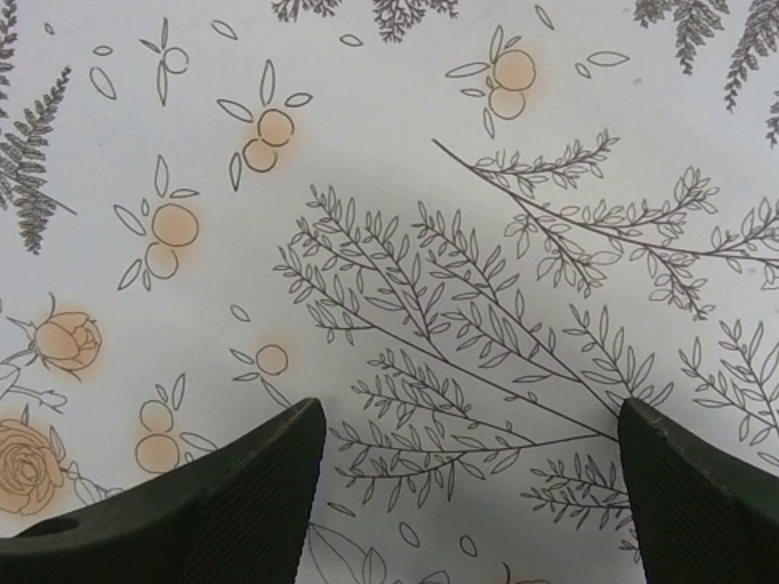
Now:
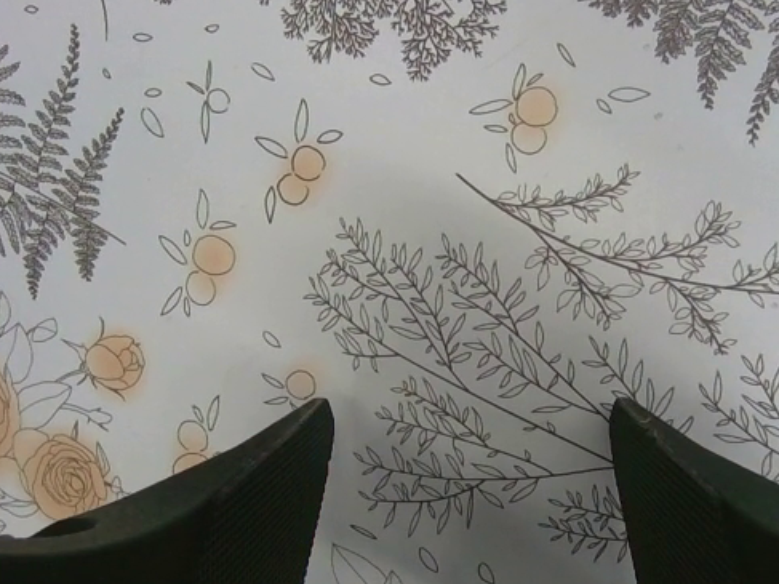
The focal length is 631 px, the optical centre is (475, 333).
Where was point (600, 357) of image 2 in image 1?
[581, 325]
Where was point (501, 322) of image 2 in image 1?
[480, 291]
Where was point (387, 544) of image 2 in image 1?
[366, 521]
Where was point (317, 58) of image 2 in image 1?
[283, 16]
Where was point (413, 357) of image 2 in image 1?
[390, 329]
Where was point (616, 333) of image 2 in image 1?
[597, 301]
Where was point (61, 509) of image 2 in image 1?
[12, 499]
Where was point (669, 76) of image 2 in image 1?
[648, 40]
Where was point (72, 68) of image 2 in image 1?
[9, 21]
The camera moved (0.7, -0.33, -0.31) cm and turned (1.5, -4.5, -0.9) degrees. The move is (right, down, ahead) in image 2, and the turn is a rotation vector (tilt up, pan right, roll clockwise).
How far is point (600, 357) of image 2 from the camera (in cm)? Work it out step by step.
Same point in image 1: (581, 325)
Lens distortion: small
Corrected for the turn = (581, 325) rotated by (-1.5, 4.5, 0.9) degrees = (633, 344)
Disparity in x = 633 - 600 = 33 px
Pixels from centre = 633 - 475 = 158 px
Depth = (focal length * move right - pixels from centre * move ahead) / disparity = (631 * 0.7 - 158 * (-0.31)) / 33 = (441.7 - (-48.98)) / 33 = 490.68 / 33 = 14.9 cm
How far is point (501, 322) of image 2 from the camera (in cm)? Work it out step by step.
Same point in image 1: (480, 291)
Lens distortion: small
Corrected for the turn = (480, 291) rotated by (-1.5, 4.5, 0.9) degrees = (530, 308)
Disparity in x = 530 - 501 = 29 px
Pixels from centre = 530 - 475 = 55 px
Depth = (focal length * move right - pixels from centre * move ahead) / disparity = (631 * 0.7 - 55 * (-0.31)) / 29 = (441.7 - (-17.05)) / 29 = 458.75 / 29 = 15.8 cm
